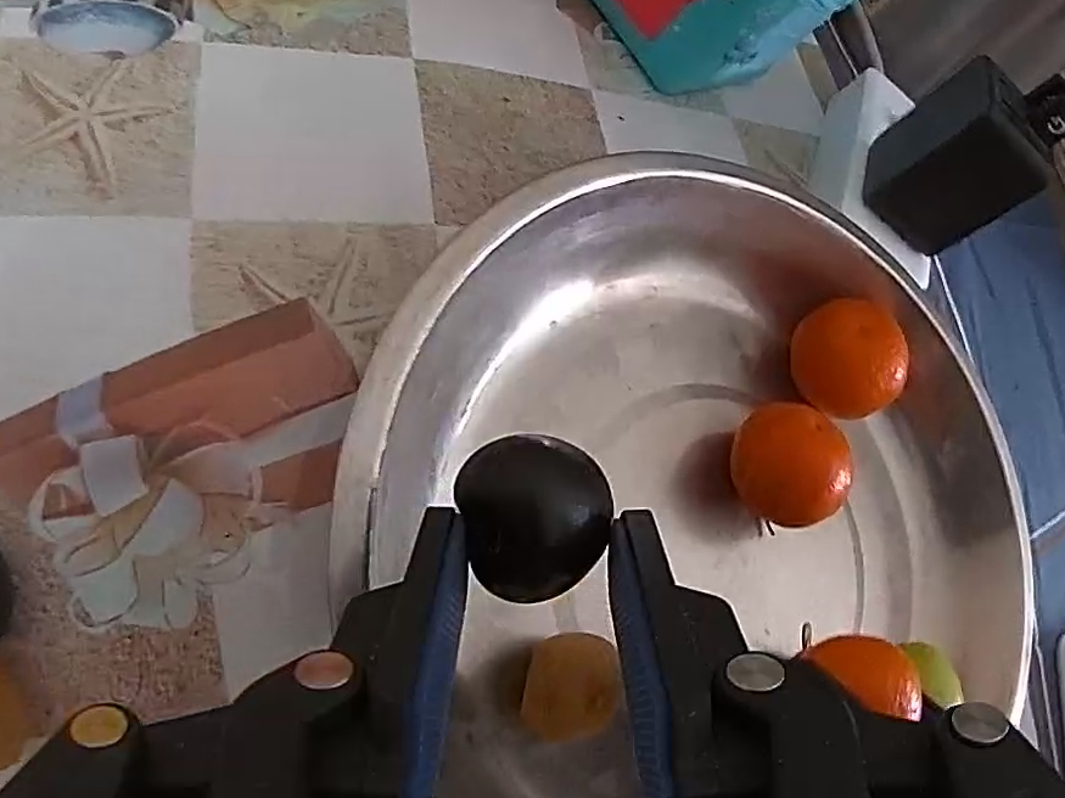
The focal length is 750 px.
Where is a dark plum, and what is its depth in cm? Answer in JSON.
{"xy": [536, 517], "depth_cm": 11.3}
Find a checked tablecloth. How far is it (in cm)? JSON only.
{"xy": [55, 158], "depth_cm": 16.3}
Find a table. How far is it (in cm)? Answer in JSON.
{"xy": [67, 256], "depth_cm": 15.7}
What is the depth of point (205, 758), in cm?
6.6
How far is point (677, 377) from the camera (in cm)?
22.1
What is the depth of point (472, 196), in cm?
21.5
